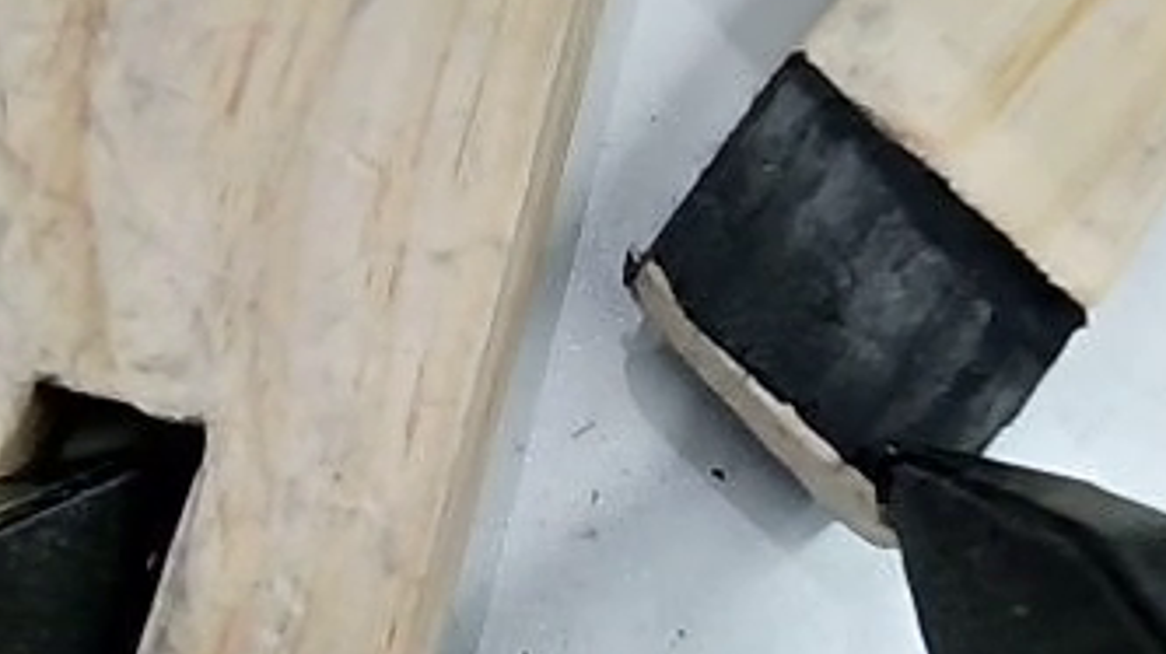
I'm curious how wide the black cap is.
0.024 m
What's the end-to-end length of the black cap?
0.035 m
